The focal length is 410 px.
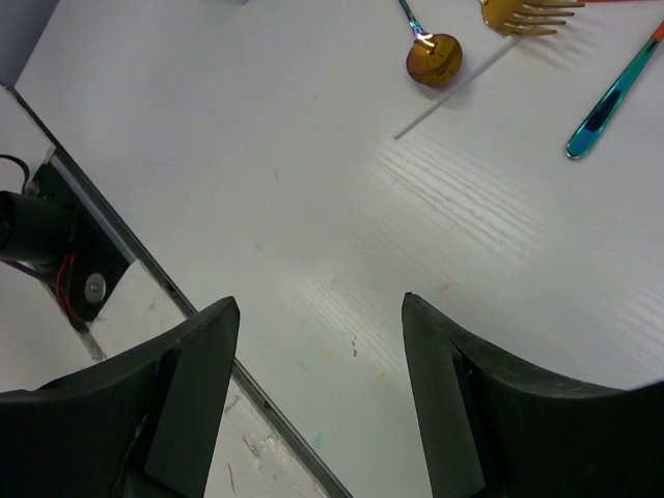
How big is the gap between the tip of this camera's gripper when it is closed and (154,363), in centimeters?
7.2

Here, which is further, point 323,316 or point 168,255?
point 168,255

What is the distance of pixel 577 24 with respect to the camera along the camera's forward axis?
0.232m

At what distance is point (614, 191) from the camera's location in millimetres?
212

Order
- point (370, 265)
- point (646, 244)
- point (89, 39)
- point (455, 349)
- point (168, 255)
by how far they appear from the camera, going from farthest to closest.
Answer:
point (89, 39), point (168, 255), point (370, 265), point (646, 244), point (455, 349)

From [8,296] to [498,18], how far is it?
55.2 cm

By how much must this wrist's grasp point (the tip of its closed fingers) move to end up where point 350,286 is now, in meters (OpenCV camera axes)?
(0.016, 0.004, 0.122)

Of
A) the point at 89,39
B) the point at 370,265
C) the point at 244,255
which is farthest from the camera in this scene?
the point at 89,39

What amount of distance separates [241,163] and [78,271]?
208 mm

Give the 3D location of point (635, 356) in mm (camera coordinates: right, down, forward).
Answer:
(147, 51, 197)

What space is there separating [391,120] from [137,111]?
0.271m

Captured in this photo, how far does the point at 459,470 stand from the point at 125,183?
0.402 metres

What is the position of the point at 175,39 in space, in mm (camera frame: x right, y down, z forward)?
(-153, -205, 393)

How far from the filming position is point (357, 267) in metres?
0.271

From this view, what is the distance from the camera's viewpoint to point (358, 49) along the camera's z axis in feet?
0.973

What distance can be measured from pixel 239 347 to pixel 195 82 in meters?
0.241

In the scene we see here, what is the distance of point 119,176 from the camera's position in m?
0.400

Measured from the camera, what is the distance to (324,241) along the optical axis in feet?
0.938

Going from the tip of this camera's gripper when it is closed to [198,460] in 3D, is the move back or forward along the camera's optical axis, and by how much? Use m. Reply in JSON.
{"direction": "back", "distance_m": 0.045}

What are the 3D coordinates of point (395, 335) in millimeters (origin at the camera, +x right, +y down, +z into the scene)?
(38, 52, 253)

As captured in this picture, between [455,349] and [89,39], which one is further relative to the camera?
[89,39]

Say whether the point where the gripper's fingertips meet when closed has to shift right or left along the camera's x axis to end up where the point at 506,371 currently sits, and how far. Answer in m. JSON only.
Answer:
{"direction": "right", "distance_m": 0.038}

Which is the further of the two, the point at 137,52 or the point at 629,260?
the point at 137,52

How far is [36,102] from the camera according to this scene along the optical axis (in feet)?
1.623

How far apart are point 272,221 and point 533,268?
0.180 metres

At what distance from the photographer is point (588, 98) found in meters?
0.224

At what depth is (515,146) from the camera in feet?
0.779
